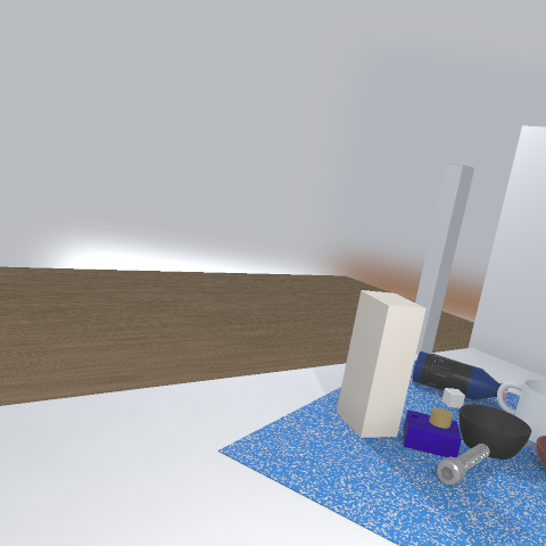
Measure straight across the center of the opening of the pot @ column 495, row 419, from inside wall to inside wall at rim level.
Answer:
around 9.5 centimeters
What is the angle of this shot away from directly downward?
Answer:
around 80°
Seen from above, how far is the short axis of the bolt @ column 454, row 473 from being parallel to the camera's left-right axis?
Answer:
around 43°
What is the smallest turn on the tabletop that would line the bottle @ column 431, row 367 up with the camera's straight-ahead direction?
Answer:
around 66°
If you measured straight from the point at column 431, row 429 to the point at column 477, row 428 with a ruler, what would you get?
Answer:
around 6.8 centimeters
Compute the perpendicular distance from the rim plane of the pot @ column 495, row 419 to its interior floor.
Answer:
around 3.6 centimeters
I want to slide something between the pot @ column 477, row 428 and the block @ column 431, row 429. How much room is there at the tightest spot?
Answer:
around 0.5 centimeters
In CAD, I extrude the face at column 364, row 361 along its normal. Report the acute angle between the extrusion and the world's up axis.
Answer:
around 90°
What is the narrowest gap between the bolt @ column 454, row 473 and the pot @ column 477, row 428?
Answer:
around 1.0 centimeters
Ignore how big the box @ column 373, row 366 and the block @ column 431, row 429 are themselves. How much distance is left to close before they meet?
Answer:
around 0.9 centimeters
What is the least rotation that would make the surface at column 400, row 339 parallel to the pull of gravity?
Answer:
around 0°
